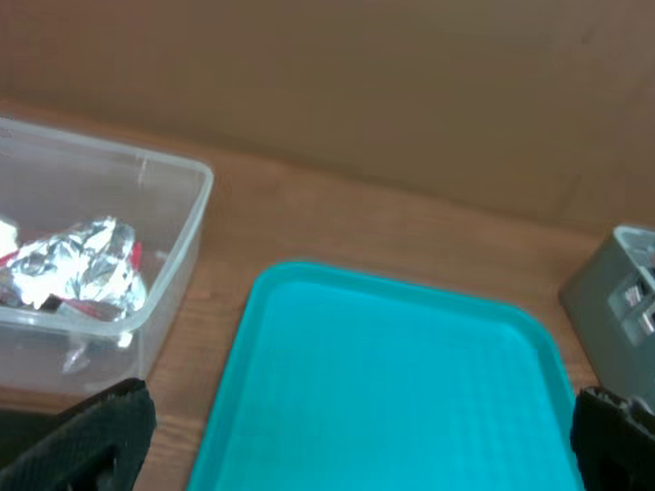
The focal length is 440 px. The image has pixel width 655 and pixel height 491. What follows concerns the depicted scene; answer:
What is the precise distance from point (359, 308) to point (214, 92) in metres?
0.334

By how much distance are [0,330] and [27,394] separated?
0.071m

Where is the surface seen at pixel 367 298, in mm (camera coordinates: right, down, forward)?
(41, 53, 444)

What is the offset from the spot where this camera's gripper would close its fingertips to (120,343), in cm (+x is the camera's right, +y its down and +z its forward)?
(-13.0, 2.4, 17.9)

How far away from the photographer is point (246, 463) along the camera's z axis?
0.303 metres

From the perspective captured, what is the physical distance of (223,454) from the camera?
0.990 ft

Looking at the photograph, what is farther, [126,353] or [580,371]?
[580,371]

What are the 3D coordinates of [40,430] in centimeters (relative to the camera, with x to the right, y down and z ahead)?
(-4.4, 2.9, 7.2)

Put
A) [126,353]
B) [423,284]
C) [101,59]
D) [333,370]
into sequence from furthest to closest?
[101,59], [423,284], [333,370], [126,353]

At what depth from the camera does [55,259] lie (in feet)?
1.132

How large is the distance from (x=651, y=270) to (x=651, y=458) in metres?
0.527

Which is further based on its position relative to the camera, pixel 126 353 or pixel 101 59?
pixel 101 59

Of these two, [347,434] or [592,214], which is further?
[592,214]

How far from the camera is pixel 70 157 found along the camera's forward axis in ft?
1.293

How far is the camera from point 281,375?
1.179ft

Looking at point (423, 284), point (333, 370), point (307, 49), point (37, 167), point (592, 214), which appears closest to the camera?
point (333, 370)

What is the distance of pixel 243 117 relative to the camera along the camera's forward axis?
0.583 m

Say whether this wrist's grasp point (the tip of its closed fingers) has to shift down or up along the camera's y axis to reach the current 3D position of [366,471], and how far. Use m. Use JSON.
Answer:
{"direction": "down", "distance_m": 0.127}

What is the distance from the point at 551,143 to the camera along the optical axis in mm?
560

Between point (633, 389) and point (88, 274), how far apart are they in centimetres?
48.2

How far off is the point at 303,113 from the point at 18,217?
1.064 feet

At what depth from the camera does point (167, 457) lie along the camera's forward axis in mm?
299

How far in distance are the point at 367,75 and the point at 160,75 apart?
255 mm

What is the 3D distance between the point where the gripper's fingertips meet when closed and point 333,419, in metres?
0.262

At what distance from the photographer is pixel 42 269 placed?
33.8 centimetres

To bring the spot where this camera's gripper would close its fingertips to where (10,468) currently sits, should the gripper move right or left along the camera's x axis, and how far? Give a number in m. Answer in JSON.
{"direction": "left", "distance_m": 0.049}

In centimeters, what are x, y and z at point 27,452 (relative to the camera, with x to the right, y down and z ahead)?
(-4.2, 2.9, 6.6)
